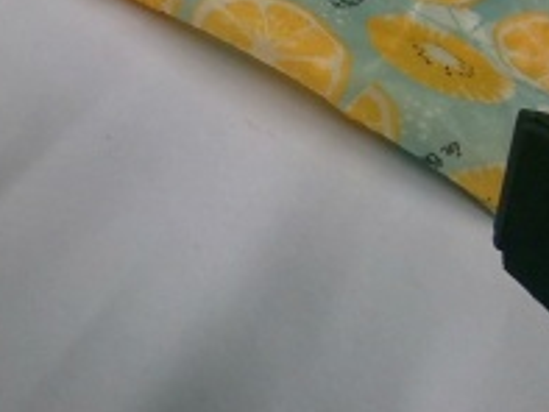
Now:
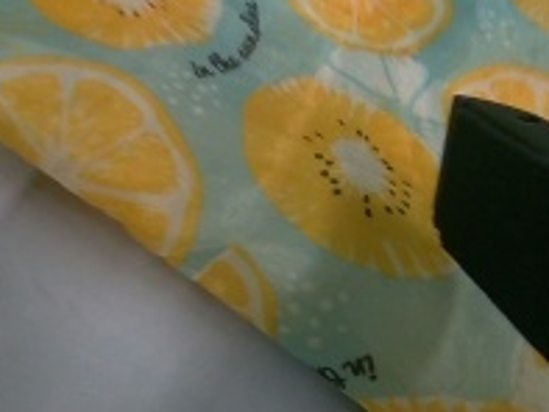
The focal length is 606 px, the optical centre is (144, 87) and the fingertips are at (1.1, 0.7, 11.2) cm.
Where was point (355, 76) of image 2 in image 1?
[431, 17]
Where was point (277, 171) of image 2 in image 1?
[392, 51]
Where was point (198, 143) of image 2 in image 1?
[343, 35]
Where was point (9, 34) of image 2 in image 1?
out of view
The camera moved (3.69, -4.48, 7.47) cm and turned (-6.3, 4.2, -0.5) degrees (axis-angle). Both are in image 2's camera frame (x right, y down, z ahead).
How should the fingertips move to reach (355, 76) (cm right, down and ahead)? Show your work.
Same point in image 1: (431, 17)
Lens distortion: small
With the camera's turn undone = (431, 17) rotated by (6.3, -4.2, 0.5) degrees = (384, -46)
Disparity in y = -46 - 76 = -122 px
Pixels from centre = -46 - 87 = -133 px
Depth = (focal length · move down - pixels from centre · move ahead) / disparity = (606 · (-4.48) - (-133) · 7.47) / (-122) = (-2714.88 - (-993.51)) / (-122) = -1721.37 / (-122) = 14.1 cm
Right of the camera = (x - centre x) · depth / focal length = (355 - 144) · 14.1 / 606 = 4.9 cm
Down from the camera = (y - centre y) · depth / focal length = (76 - 87) · 14.1 / 606 = -0.3 cm
Offset = (right, down, depth) - fingertips = (4.9, -0.3, 14.1) - (1.1, 0.7, 11.2) = (3.8, -1.0, 2.9) cm
Between the fingers? no
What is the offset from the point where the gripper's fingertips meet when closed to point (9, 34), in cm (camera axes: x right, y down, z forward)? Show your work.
Same point in image 1: out of view, so can't triangulate
Depth ≈ 12.2 cm
Right of the camera = (x - centre x) · depth / focal length = (9 - 144) · 12.2 / 606 = -2.7 cm
Down from the camera = (y - centre y) · depth / focal length = (34 - 87) · 12.2 / 606 = -1.1 cm
Offset = (right, down, depth) - fingertips = (-2.7, -1.1, 12.2) - (1.1, 0.7, 11.2) = (-3.8, -1.8, 1.0) cm
Between the fingers? maybe
